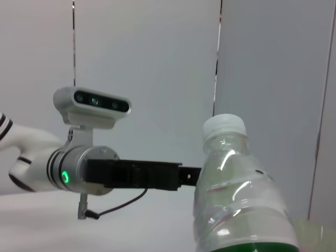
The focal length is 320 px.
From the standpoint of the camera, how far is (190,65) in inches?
35.75

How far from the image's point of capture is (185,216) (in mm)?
741

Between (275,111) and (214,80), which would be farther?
(214,80)

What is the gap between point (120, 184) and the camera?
0.33m

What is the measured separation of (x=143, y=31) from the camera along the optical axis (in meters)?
0.84

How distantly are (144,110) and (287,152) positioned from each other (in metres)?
0.40

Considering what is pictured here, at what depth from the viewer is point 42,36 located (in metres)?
0.77

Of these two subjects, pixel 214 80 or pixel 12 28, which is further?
pixel 214 80

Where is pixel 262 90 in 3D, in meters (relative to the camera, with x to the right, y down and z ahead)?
(0.211, -0.086, 0.743)

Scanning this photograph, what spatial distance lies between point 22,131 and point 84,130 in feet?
0.53

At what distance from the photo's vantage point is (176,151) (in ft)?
3.12

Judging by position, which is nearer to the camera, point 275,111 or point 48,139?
point 48,139

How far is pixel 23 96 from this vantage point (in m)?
0.78

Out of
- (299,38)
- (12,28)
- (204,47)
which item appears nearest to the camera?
(299,38)

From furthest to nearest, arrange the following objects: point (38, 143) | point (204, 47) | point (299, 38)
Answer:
point (204, 47) → point (299, 38) → point (38, 143)

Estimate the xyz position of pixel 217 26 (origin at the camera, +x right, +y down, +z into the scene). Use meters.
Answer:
(0.130, -0.286, 0.909)

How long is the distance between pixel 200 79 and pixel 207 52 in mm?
79

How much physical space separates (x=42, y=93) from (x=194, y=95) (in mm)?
412

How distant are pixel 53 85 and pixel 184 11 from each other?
39.9cm

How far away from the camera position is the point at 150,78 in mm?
877

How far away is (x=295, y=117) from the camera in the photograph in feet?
2.13

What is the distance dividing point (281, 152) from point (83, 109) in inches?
18.90

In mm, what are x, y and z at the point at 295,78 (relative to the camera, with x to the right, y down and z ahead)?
(249, -99, 645)
